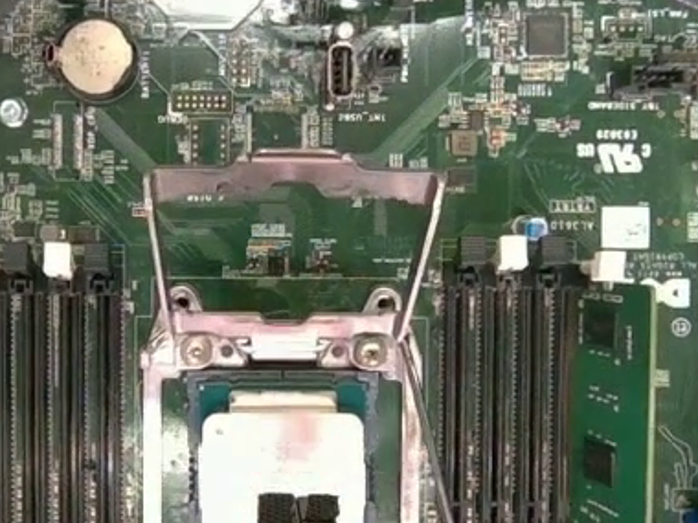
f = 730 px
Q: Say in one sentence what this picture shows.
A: It shows a close view of a green computer circuit board with a processor socket, an open metal frame and memory slots.
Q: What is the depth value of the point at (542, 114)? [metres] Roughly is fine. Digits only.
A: 0.21
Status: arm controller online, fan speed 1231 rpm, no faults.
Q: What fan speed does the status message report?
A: 1231 rpm
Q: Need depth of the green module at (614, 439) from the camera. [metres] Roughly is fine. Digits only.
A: 0.19
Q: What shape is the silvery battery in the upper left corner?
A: Round, like a coin
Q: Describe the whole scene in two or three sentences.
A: A green circuit board covered in small electronic parts fills the view. A metal frame stands open above a processor socket at the lower middle, with rows of dark memory slots on either side. A green board with black chips is at the right, and two dark gripper tips are visible at the bottom.
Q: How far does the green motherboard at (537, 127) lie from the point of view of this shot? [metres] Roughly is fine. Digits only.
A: 0.21
